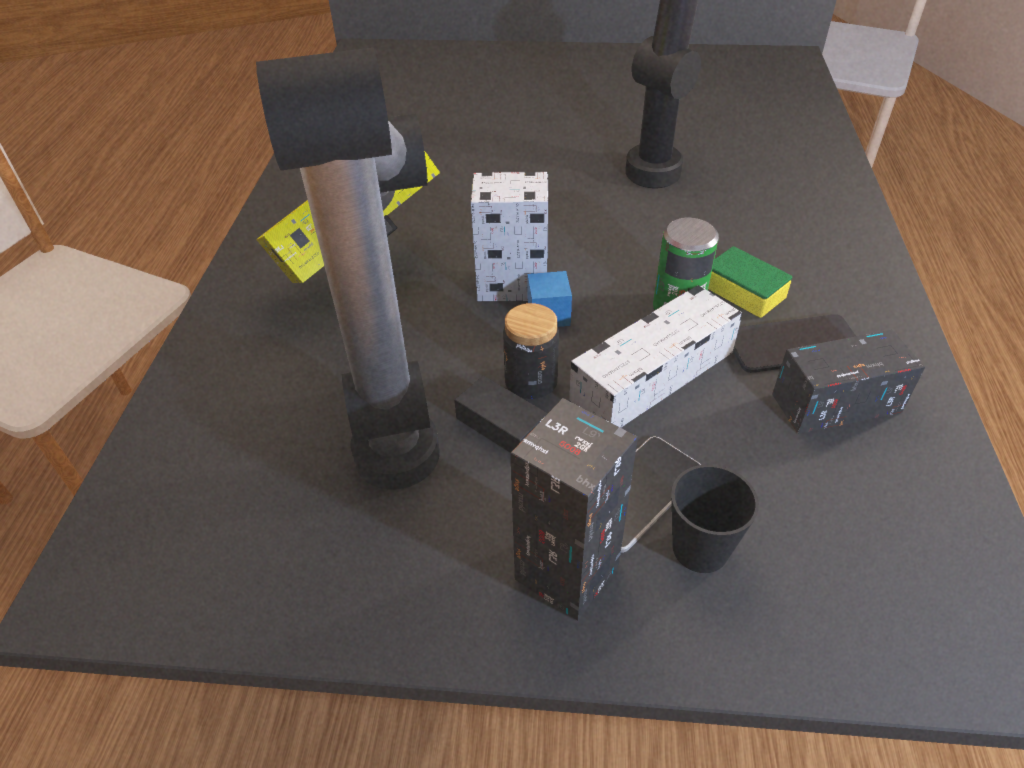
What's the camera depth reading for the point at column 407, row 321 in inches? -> 40.1 inches
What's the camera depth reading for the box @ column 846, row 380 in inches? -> 32.5 inches
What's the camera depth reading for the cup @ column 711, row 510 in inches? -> 30.3 inches
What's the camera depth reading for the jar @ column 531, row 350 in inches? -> 33.6 inches
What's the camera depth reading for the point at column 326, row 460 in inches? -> 33.8 inches
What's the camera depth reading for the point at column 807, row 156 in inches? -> 50.4 inches
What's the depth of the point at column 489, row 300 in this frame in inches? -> 41.0 inches
